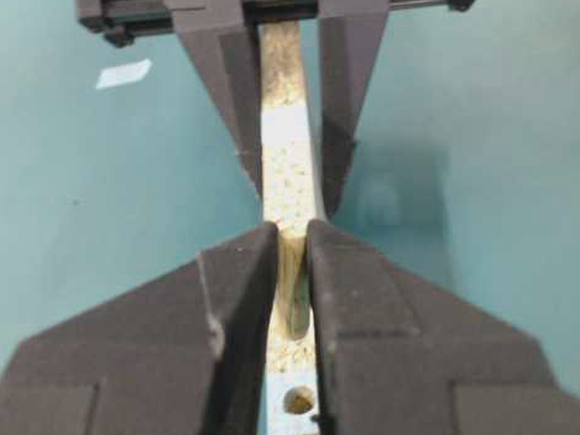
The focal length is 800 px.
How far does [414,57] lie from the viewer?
1.349 feet

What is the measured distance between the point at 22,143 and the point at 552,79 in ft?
0.89

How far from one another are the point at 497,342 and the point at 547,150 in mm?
259

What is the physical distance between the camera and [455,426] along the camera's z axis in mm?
78

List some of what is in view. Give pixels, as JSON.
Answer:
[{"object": "rod", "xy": [292, 286]}]

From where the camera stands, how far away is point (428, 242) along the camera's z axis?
0.999ft

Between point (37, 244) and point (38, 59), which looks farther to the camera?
point (38, 59)

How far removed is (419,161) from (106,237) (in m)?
0.14

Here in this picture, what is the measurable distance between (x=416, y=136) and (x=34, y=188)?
186mm

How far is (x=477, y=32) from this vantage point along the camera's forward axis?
415mm

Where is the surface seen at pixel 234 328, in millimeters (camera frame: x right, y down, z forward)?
(-7, 15, 106)

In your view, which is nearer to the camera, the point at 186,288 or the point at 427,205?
the point at 186,288

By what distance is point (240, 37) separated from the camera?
0.29 metres

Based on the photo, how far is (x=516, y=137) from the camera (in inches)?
13.45

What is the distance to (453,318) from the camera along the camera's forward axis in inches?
3.81

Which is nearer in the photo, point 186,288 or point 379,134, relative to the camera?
point 186,288

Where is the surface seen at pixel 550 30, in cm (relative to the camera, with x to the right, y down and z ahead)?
(13.1, -9.4, 40.2)

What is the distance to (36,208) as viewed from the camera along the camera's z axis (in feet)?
1.25
